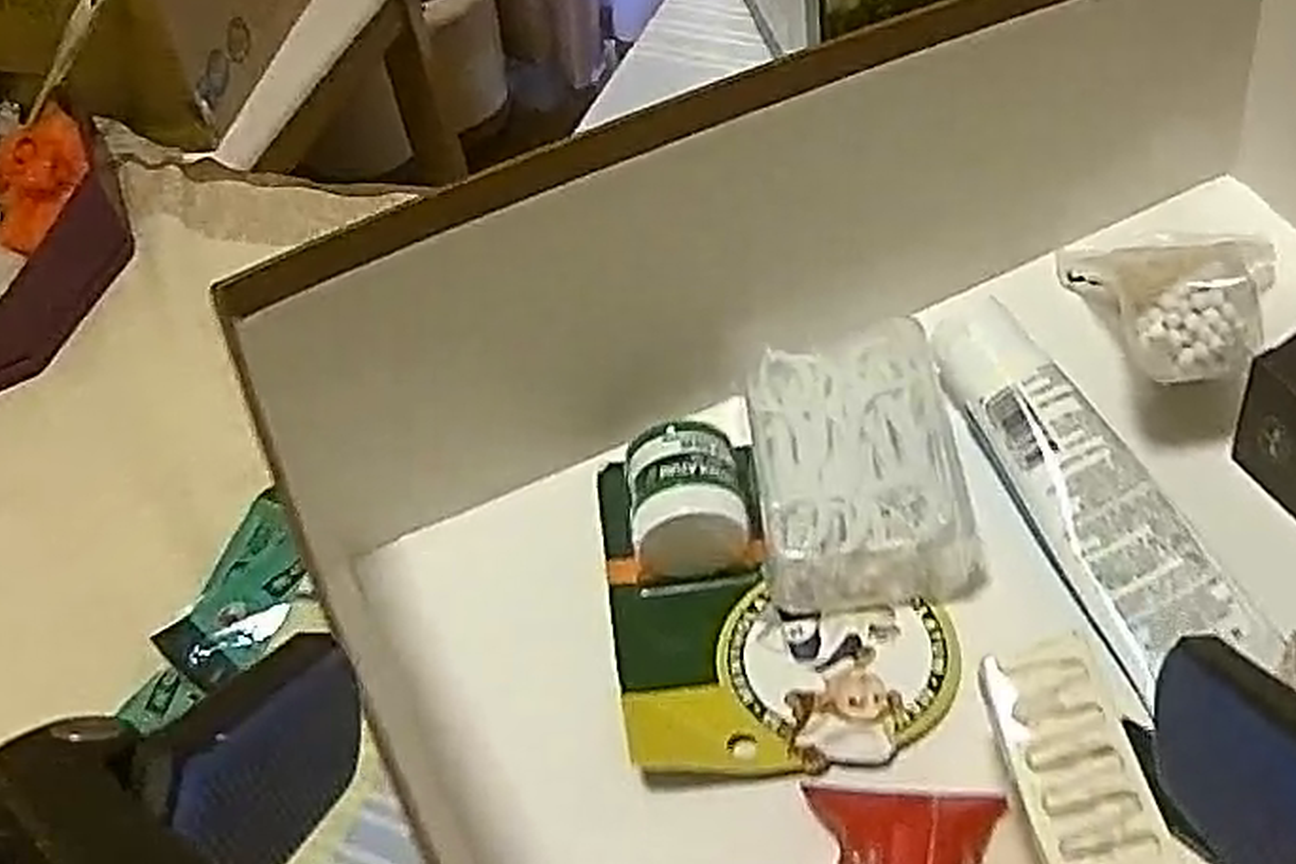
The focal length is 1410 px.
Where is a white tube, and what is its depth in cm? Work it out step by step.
Location: (1088, 498)
Edge pixels: (1033, 531), (1141, 461)
Apparent size = √((1141 − 1033)² + (531 − 461)²) = 129 px
Actual size ≈ 3.7 cm
Distance from the camera = focal length × actual size / apparent size = 1410 × 3.7 / 129 = 40.4 cm
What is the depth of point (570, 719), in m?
0.36
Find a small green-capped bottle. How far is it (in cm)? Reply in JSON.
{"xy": [683, 498], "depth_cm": 37.6}
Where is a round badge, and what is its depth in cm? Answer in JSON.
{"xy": [789, 666], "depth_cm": 37.0}
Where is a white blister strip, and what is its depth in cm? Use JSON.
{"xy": [1096, 819], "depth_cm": 29.3}
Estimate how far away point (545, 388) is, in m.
0.40
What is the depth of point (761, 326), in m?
0.42
